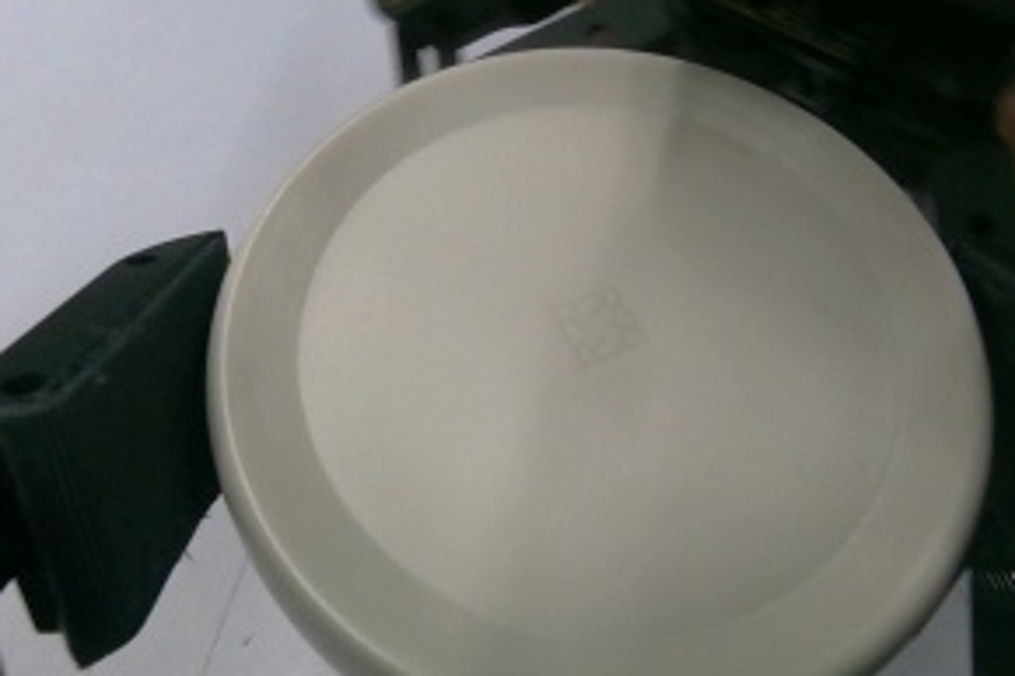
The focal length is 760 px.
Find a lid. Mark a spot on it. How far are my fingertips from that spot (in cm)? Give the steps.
Where the fingertips would meet: pixel (569, 310), depth: about 10.8 cm
Lid: pixel (600, 387), depth: about 7.9 cm
Ahead = object depth - fingertip depth = 7.9 - 10.8 = -2.9 cm
Right of the fingertips: about 0.2 cm
Down from the fingertips: about 0.9 cm
Distance = sqrt(ahead^2 + right^2 + down^2) = sqrt((-2.9)^2 + 0.2^2 + 0.9^2) = 3.0 cm
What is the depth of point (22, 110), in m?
0.286
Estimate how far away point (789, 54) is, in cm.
10.5
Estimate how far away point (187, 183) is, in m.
0.272
